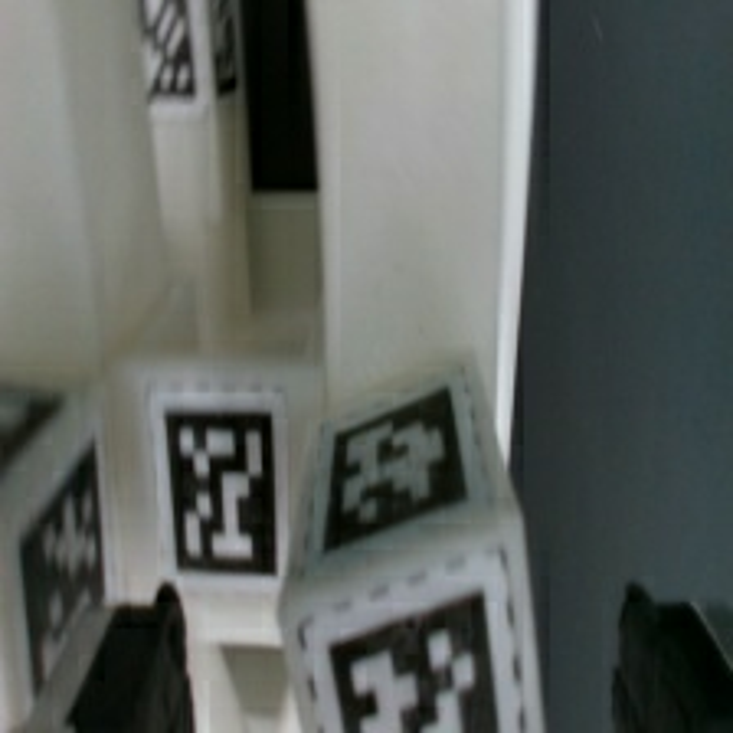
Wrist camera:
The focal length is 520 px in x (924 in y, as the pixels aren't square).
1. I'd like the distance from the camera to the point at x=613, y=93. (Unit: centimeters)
17.8 centimeters
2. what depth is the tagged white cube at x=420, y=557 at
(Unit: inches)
2.6 inches
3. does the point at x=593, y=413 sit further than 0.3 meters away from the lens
No
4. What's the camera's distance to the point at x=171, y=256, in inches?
6.3 inches
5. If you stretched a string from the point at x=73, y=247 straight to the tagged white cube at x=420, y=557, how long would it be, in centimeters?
6.9 centimeters
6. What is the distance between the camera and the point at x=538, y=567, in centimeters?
21.4 centimeters
